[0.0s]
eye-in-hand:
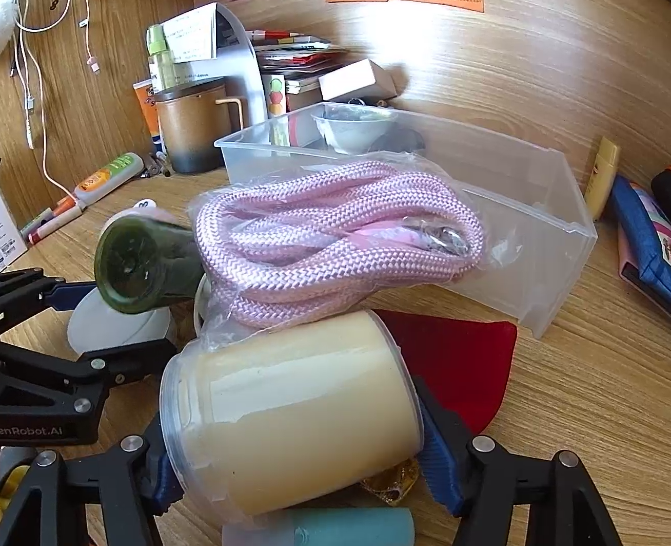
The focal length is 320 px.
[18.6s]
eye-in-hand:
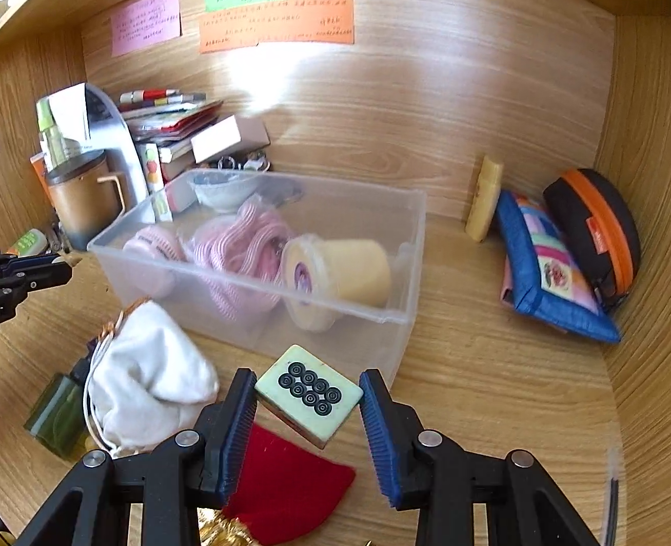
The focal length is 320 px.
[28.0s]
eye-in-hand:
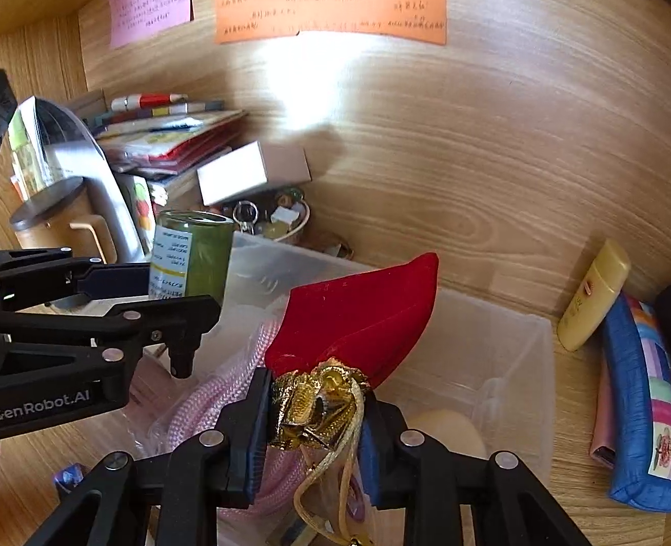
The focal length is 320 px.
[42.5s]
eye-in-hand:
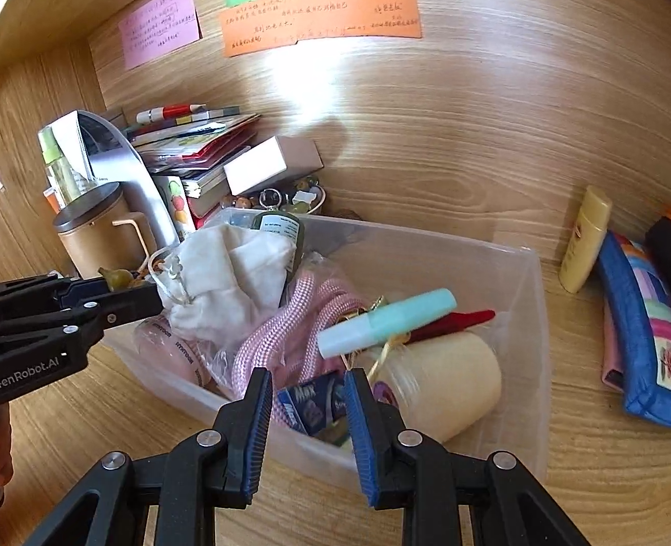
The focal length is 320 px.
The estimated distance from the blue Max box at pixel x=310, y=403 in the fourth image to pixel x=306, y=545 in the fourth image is three inches.
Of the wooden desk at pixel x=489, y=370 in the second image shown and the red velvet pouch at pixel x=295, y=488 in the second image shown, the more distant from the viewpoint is the wooden desk.
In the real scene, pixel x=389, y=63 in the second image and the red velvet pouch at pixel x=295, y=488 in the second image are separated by sixteen inches, point to point.
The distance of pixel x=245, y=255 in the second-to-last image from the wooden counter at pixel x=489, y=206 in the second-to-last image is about eight inches.
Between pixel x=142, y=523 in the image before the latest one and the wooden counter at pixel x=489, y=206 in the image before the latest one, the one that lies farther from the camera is the wooden counter at pixel x=489, y=206 in the image before the latest one.
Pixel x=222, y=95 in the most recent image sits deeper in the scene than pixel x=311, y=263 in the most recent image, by four inches.
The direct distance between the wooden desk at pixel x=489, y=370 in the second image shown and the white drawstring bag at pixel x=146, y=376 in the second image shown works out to nine inches.
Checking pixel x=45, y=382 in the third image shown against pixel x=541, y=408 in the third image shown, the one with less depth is pixel x=45, y=382 in the third image shown.
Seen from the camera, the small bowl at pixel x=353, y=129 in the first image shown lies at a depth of thirteen inches.
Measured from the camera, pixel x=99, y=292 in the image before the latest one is five inches away.
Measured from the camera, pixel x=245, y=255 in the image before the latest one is nine inches away.
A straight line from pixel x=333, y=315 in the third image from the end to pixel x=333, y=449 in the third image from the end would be three inches long.
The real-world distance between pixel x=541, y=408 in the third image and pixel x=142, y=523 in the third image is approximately six inches.
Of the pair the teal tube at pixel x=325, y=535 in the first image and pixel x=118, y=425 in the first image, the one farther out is pixel x=118, y=425 in the first image.
